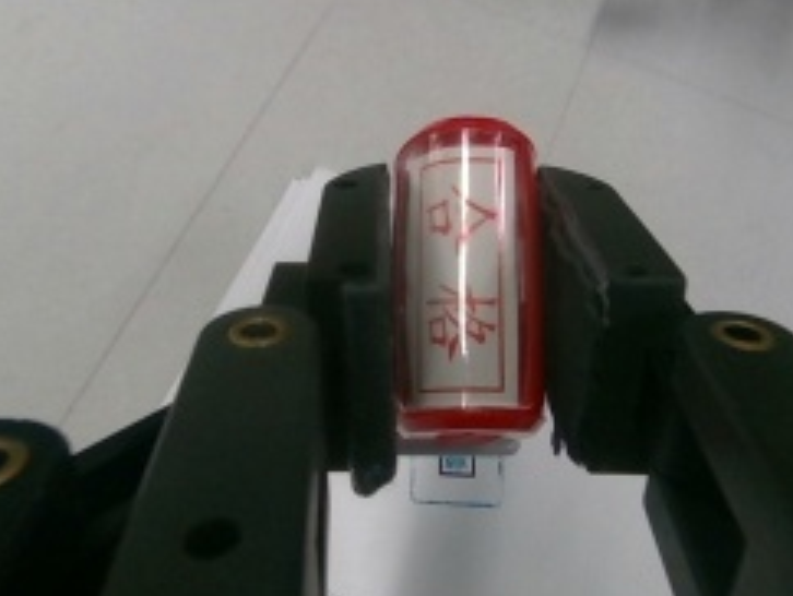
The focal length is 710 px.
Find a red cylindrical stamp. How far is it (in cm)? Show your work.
Pixel: (466, 302)
Edge pixels: (462, 119), (470, 439)
Apparent size = sqrt((470 - 462)^2 + (439 - 119)^2) = 320 px
Actual size: about 4.7 cm
Distance = focal length * actual size / apparent size = 710 * 4.7 / 320 = 10.4 cm
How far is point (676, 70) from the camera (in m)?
0.259
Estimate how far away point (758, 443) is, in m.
0.062
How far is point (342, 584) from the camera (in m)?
0.169
